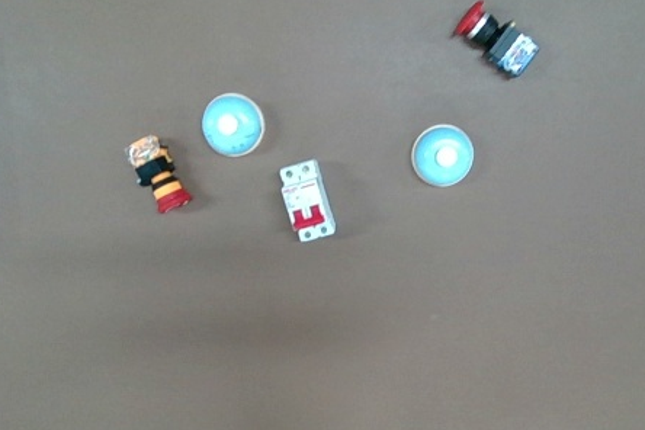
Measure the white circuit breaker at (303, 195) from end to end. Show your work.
Physical size ≈ 7.6 cm
Edge pixels: (295, 165), (316, 237)
Size in pixels = √((316 − 295)² + (237 − 165)²) = 75 px
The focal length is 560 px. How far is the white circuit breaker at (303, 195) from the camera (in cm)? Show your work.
Distance from the camera = focal length × physical size / size in pixels = 560 × 7.6 / 75 = 56.7 cm
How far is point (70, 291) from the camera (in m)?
0.641
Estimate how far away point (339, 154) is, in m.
0.602
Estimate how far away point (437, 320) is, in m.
0.640
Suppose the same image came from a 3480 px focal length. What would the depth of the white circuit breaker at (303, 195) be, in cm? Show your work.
Distance from the camera = focal length × physical size / size in pixels = 3480 × 7.6 / 75 = 352.6 cm
